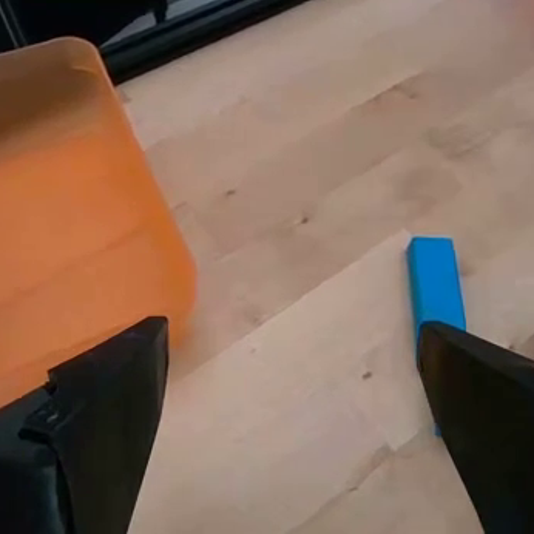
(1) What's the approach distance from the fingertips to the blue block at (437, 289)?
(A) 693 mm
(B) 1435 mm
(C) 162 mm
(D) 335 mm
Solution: C
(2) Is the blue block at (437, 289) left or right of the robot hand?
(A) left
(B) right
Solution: B
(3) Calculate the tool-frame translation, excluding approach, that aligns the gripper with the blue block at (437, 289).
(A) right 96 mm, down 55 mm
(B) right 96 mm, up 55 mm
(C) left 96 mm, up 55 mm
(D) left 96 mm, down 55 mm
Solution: A
